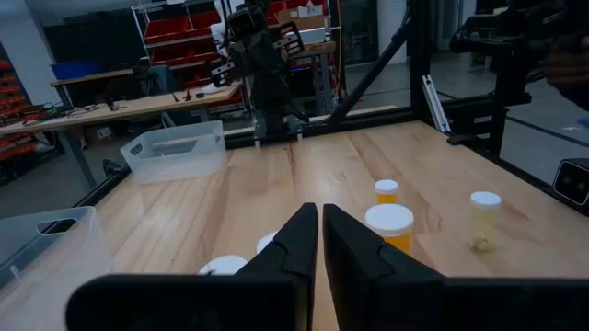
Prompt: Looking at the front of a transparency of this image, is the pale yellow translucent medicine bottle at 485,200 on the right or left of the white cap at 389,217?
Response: right

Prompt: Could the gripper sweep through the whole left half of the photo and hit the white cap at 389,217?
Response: no

